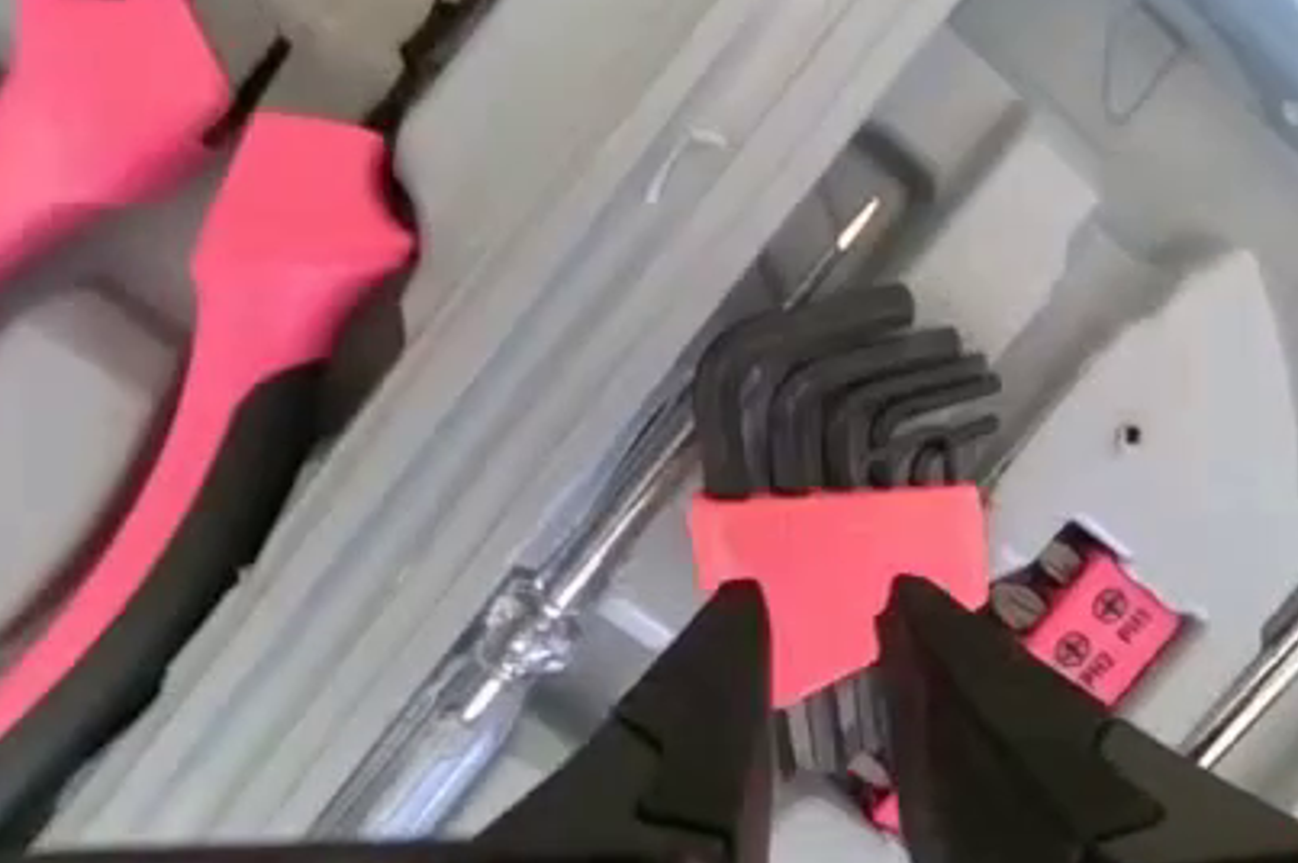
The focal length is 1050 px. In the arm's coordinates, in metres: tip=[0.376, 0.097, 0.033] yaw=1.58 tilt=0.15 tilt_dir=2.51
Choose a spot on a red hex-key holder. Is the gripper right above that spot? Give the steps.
Red hex-key holder: at (810, 571)
Where the gripper would land: (817, 598)
Gap right in the picture ≈ -0.001 m
Gap up in the picture ≈ 0.003 m
Picture right, in the arm's axes = (cos(yaw), sin(yaw)) = (cos(1.58), sin(1.58)) = (-0.009, 1.000)
Picture up, in the arm's axes = (-sin(yaw), cos(yaw)) = (-1.000, -0.009)
Move = gap right × picture right + gap up × picture up = -0.001 × (-0.009, 1.000) + 0.003 × (-1.000, -0.009) = (-0.003, -0.001) m
New position = tip + move = (0.376, 0.097) + (-0.003, -0.001) = (0.373, 0.096) m
Distance to move = √((-0.003)² + (-0.001)²) = 0.003 m
Lined up (within 0.02 m)? 0.003 < 0.02, so yes
